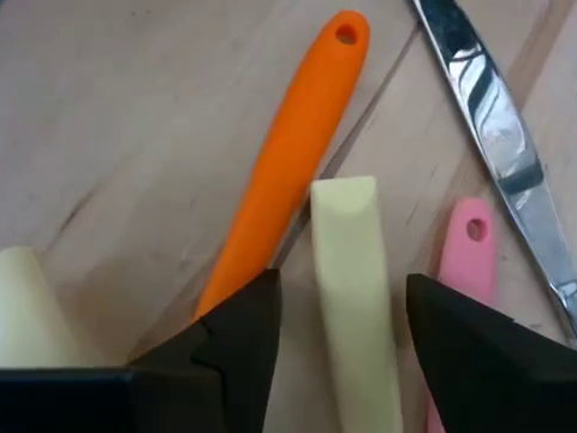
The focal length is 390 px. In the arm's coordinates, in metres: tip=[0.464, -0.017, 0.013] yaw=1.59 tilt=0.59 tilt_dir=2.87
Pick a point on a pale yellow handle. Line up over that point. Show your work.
Pale yellow handle: pixel (349, 265)
Spot straight below the gripper: (344, 288)
Offset right in the picture: about -0.003 m
Offset up in the picture: about 0.005 m
Picture right, in the arm's axes = (cos(yaw), sin(yaw)) = (cos(1.59), sin(1.59)) = (-0.019, 1.000)
Picture up, in the arm's axes = (-sin(yaw), cos(yaw)) = (-1.000, -0.019)
Move = offset right * picture right + offset up * picture up = -0.003 * (-0.019, 1.000) + 0.005 * (-1.000, -0.019) = (-0.005, -0.003) m
New position = tip + move = (0.464, -0.017) + (-0.005, -0.003) = (0.459, -0.020) m
Length of the move = sqrt((-0.005)^2 + (-0.003)^2) = 0.006 m
Lined up already (within 0.02 m)? 0.006 < 0.02, so yes
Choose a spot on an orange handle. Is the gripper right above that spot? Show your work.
Orange handle: pixel (295, 156)
Spot straight below the gripper: (344, 288)
Offset right in the picture: about -0.016 m
Offset up in the picture: about 0.034 m
Picture right, in the arm's axes = (cos(yaw), sin(yaw)) = (cos(1.59), sin(1.59)) = (-0.019, 1.000)
Picture up, in the arm's axes = (-sin(yaw), cos(yaw)) = (-1.000, -0.019)
Move = offset right * picture right + offset up * picture up = -0.016 * (-0.019, 1.000) + 0.034 * (-1.000, -0.019) = (-0.034, -0.017) m
New position = tip + move = (0.464, -0.017) + (-0.034, -0.017) = (0.430, -0.034) m
Length of the move = sqrt((-0.034)^2 + (-0.017)^2) = 0.038 m
Lined up (within 0.02 m)? 0.038 >= 0.02, so no
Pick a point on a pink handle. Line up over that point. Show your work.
Pink handle: pixel (468, 245)
Spot straight below the gripper: (344, 288)
Offset right in the picture: about 0.033 m
Offset up in the picture: about 0.012 m
Picture right, in the arm's axes = (cos(yaw), sin(yaw)) = (cos(1.59), sin(1.59)) = (-0.019, 1.000)
Picture up, in the arm's axes = (-sin(yaw), cos(yaw)) = (-1.000, -0.019)
Move = offset right * picture right + offset up * picture up = 0.033 * (-0.019, 1.000) + 0.012 * (-1.000, -0.019) = (-0.013, 0.033) m
New position = tip + move = (0.464, -0.017) + (-0.013, 0.033) = (0.451, 0.016) m
Length of the move = sqrt((-0.013)^2 + 0.033^2) = 0.035 m
Lined up already (within 0.02 m)? 0.035 >= 0.02, so no
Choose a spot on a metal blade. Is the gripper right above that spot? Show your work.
Metal blade: pixel (498, 132)
Spot straight below the gripper: (344, 288)
Offset right in the picture: about 0.046 m
Offset up in the picture: about 0.046 m
Picture right, in the arm's axes = (cos(yaw), sin(yaw)) = (cos(1.59), sin(1.59)) = (-0.019, 1.000)
Picture up, in the arm's axes = (-sin(yaw), cos(yaw)) = (-1.000, -0.019)
Move = offset right * picture right + offset up * picture up = 0.046 * (-0.019, 1.000) + 0.046 * (-1.000, -0.019) = (-0.047, 0.045) m
New position = tip + move = (0.464, -0.017) + (-0.047, 0.045) = (0.417, 0.028) m
Length of the move = sqrt((-0.047)^2 + 0.045^2) = 0.065 m
Lined up (within 0.02 m)? 0.065 >= 0.02, so no
